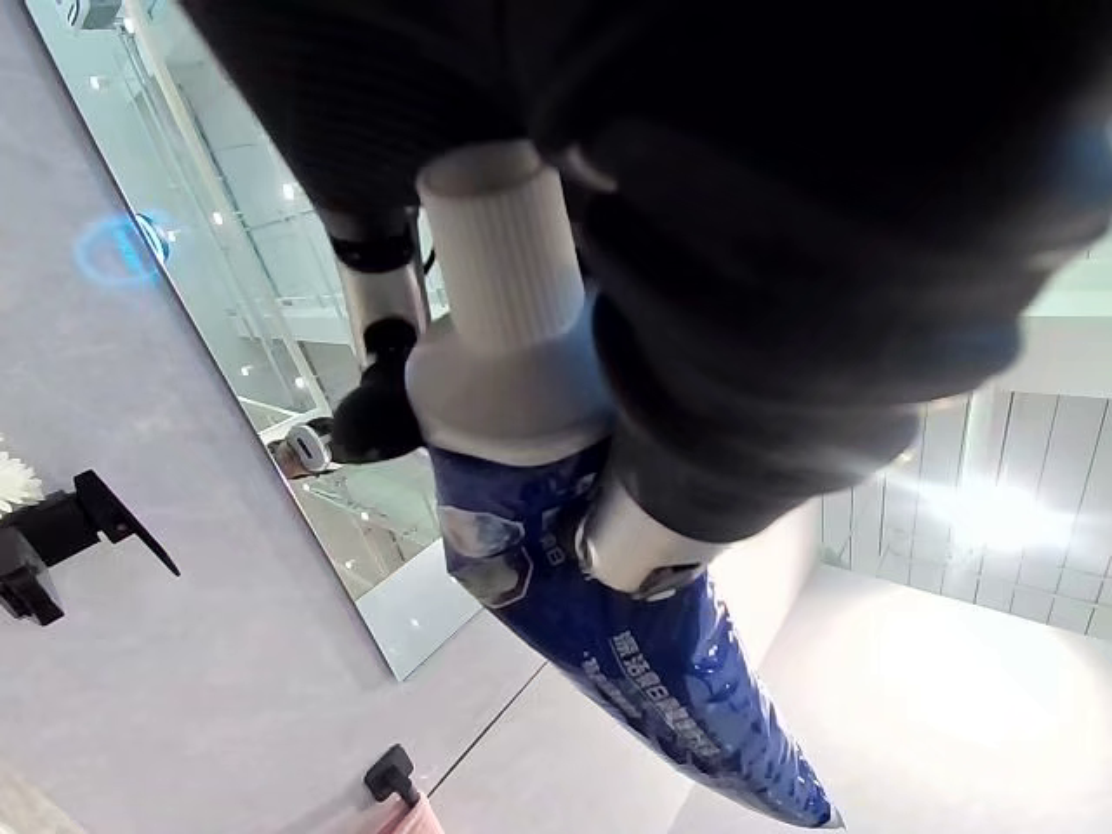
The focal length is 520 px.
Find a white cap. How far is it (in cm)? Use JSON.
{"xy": [492, 198], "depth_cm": 7.6}
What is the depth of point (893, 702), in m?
1.745
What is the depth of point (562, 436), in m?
0.093
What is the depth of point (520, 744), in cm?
91.7
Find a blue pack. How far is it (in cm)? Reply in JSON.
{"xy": [662, 664], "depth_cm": 11.5}
